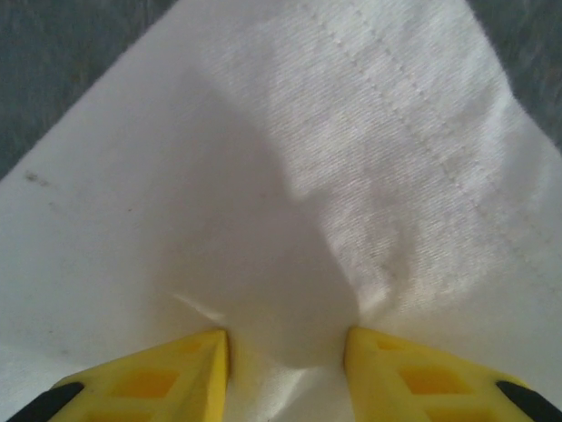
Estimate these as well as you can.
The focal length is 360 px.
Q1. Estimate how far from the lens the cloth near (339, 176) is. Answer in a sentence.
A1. The camera sees the cloth near (339, 176) at a depth of 8.4 centimetres.

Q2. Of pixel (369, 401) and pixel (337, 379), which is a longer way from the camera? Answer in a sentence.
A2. For pixel (369, 401) versus pixel (337, 379), the deeper object is pixel (337, 379).

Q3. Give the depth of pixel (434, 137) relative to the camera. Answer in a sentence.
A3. Relative to the camera, pixel (434, 137) sits at a depth of 8.1 centimetres.

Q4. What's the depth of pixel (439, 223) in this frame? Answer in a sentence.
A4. From the viewpoint of this photo, pixel (439, 223) is 8.5 centimetres away.

